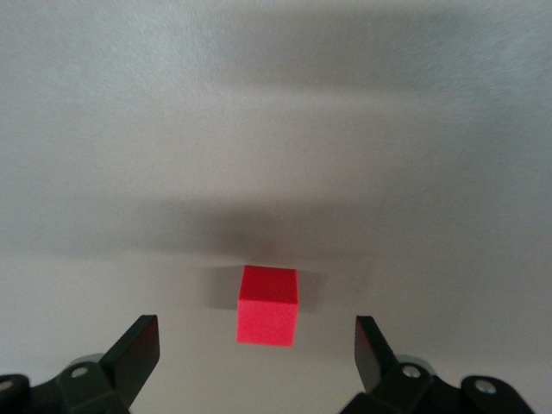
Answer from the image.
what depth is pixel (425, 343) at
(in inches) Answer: About 9.5 in.
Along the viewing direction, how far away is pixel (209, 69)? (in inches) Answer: About 6.6 in.
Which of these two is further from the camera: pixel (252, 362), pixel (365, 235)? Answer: Pixel (252, 362).
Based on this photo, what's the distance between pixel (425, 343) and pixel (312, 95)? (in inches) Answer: About 7.6 in.
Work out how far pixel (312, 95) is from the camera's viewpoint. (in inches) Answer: About 6.8 in.
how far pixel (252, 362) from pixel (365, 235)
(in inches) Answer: About 5.3 in.
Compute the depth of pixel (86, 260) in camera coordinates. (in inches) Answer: About 8.7 in.
